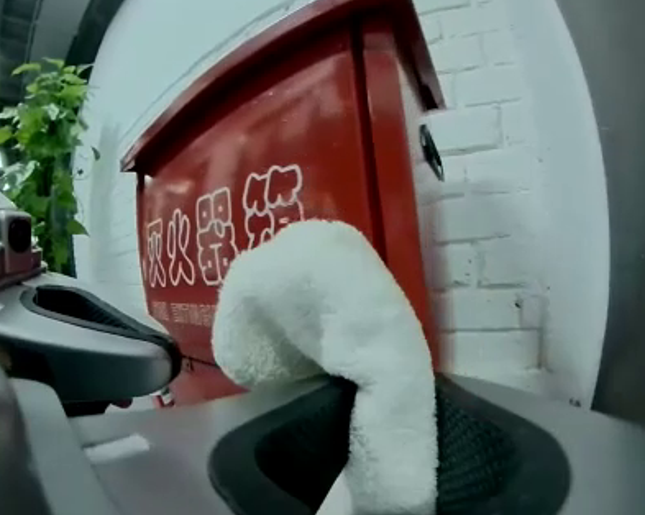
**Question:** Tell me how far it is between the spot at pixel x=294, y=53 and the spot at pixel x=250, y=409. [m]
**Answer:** roughly 0.193 metres

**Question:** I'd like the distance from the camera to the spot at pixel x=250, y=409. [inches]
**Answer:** roughly 2.8 inches

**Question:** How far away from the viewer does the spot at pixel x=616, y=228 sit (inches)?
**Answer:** roughly 5.7 inches

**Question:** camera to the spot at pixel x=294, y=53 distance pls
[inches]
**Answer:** roughly 5.6 inches

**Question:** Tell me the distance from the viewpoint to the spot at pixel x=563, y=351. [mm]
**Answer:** roughly 214 millimetres

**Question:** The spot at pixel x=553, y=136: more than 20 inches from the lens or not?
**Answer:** no

